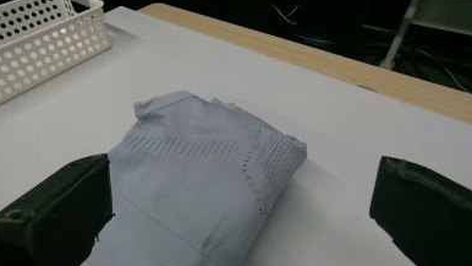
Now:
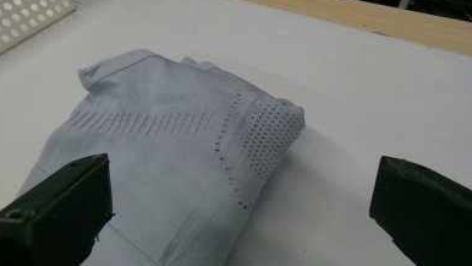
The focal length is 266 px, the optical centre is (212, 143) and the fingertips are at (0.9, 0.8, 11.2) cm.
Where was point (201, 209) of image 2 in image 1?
[232, 212]
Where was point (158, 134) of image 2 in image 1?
[196, 156]
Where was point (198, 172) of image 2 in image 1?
[229, 186]
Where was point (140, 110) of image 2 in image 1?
[181, 137]
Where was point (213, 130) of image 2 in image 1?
[241, 156]
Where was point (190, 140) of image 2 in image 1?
[222, 162]
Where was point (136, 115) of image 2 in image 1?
[178, 141]
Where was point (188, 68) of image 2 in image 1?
[220, 107]
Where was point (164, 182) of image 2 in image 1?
[201, 192]
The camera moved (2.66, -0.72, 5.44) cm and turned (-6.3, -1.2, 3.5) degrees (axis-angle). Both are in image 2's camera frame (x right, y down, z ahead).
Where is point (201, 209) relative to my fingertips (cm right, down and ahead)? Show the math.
Match in image 1: (232, 212)
Lens distortion: small
With the camera's turn undone = (232, 212) rotated by (6.3, 1.2, -3.5) degrees = (240, 180)
Shift in x = 240 - 201 = 39 px
Pixels from centre = 240 - 212 = 28 px
Depth = (focal length · move right - pixels from centre · move ahead) / shift = (266 · 2.66 - 28 · 5.44) / 39 = (707.56 - 152.32) / 39 = 555.24 / 39 = 14.2 cm
Right of the camera = (x - centre x) · depth / focal length = (201 - 212) · 14.2 / 266 = -0.6 cm
Down from the camera = (y - centre y) · depth / focal length = (209 - 143) · 14.2 / 266 = 3.5 cm
From the fingertips = (right, down, depth) - fingertips = (-0.6, 3.5, 14.2) - (0.9, 0.8, 11.2) = (-1.5, 2.7, 3.0) cm
Between the fingers? no
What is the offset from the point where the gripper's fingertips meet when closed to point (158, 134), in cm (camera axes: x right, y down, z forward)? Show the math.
Match in image 1: (196, 156)
Lens distortion: small
With the camera's turn undone = (196, 156) rotated by (6.3, 1.2, -3.5) degrees = (202, 128)
Shift in x = 202 - 158 = 44 px
Pixels from centre = 202 - 212 = -10 px
Depth = (focal length · move right - pixels from centre · move ahead) / shift = (266 · 2.66 - (-10) · 5.44) / 44 = (707.56 - (-54.4)) / 44 = 761.96 / 44 = 17.3 cm
Right of the camera = (x - centre x) · depth / focal length = (158 - 212) · 17.3 / 266 = -3.5 cm
Down from the camera = (y - centre y) · depth / focal length = (134 - 143) · 17.3 / 266 = -0.6 cm
From the fingertips = (right, down, depth) - fingertips = (-3.5, -0.6, 17.3) - (0.9, 0.8, 11.2) = (-4.4, -1.4, 6.1) cm
Between the fingers? no
